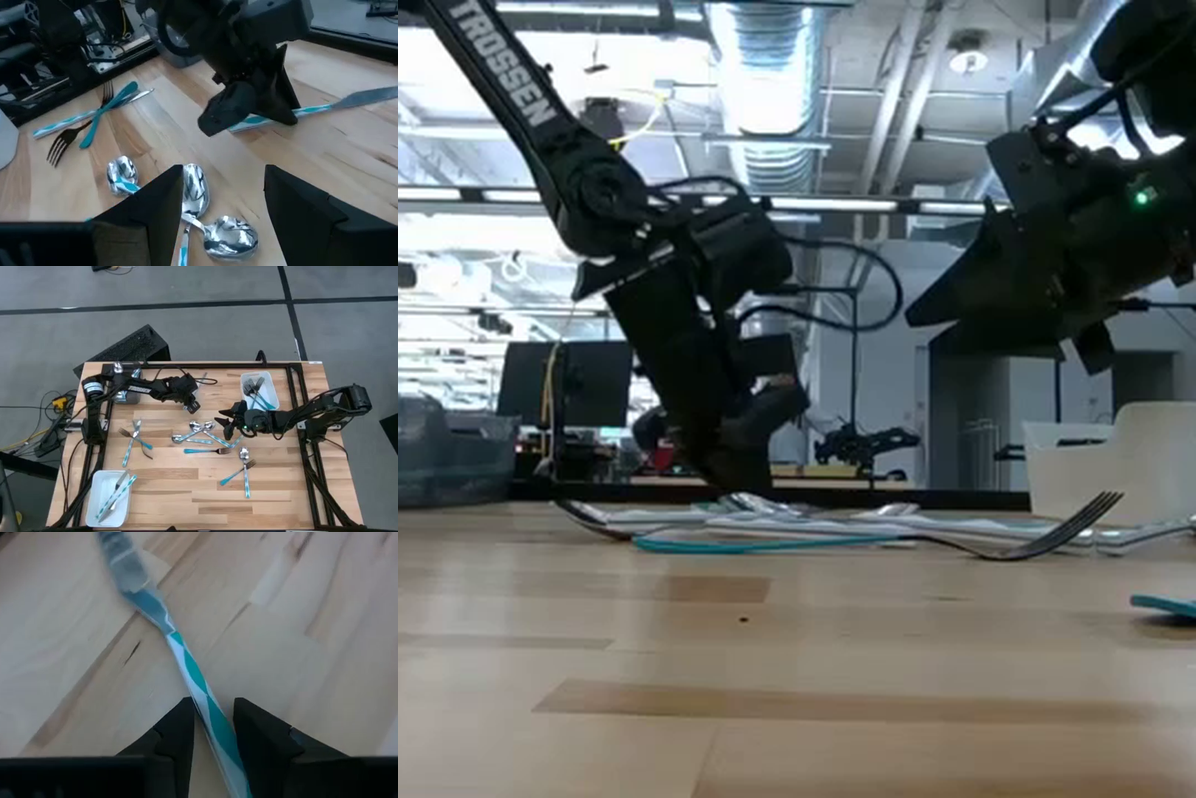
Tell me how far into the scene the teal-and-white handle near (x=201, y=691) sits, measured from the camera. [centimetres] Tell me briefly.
The camera is 10.0 centimeters from the teal-and-white handle near (x=201, y=691).
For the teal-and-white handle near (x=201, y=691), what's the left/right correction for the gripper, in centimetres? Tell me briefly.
Around 0.6 centimeters to the left.
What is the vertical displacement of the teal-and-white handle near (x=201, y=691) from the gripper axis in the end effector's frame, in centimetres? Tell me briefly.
Target offset 1.1 centimeters up.
